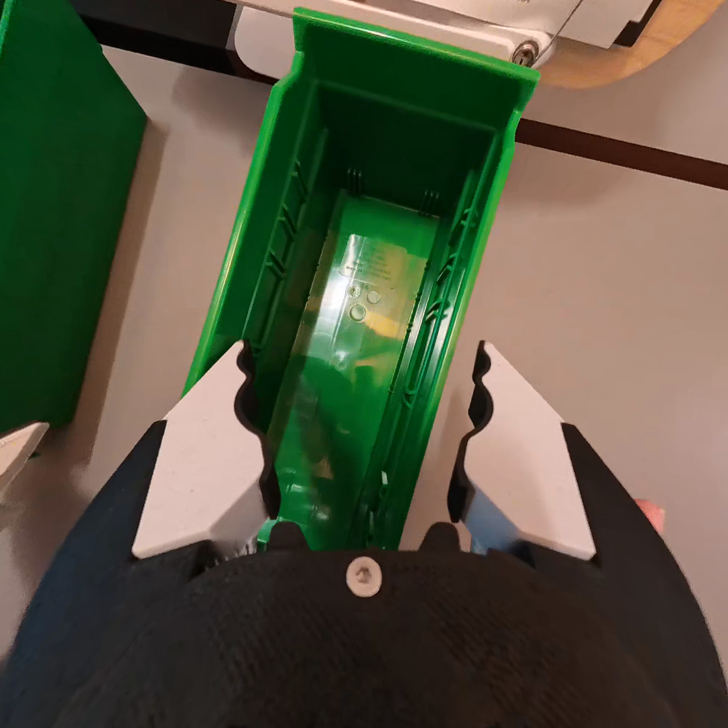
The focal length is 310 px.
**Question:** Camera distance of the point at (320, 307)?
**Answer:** 0.226m

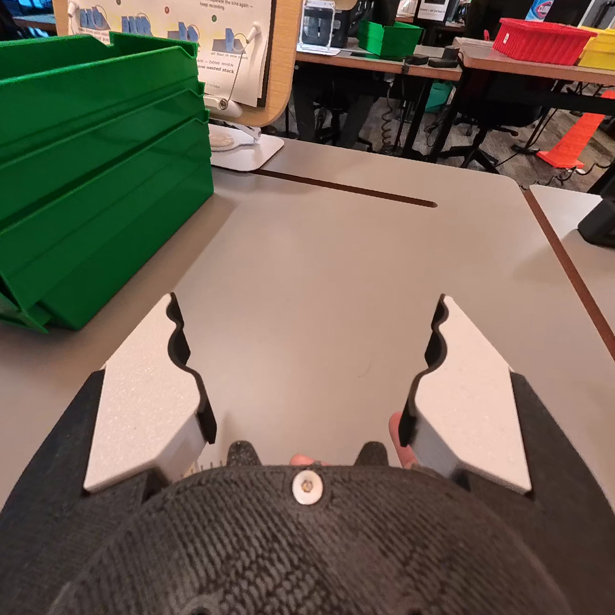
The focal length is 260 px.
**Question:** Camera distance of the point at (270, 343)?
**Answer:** 0.237m

